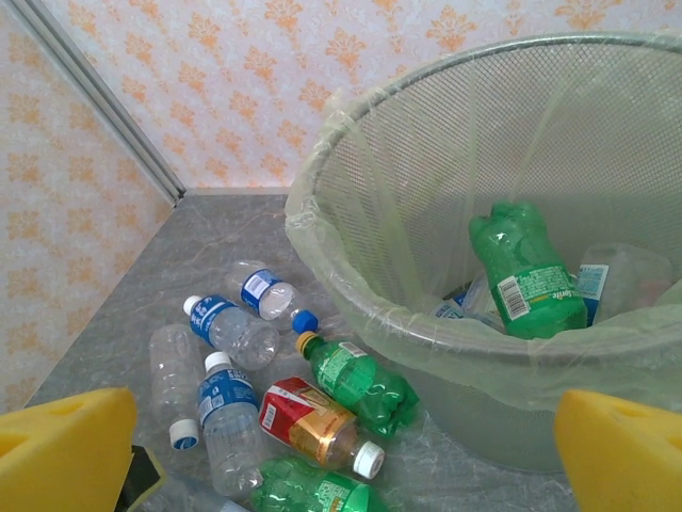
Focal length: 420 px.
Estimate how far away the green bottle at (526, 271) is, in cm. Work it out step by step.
Actual span ~ 5.7 cm
Edge pixels: (489, 287), (558, 258)
Span in the image = sqrt((558 - 489)**2 + (287 - 258)**2) = 75 px
Distance from the camera = focal length * actual span / span in the image = 420 * 5.7 / 75 = 31.9 cm
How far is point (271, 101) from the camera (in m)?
0.67
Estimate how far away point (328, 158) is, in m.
0.30
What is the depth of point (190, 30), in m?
0.62
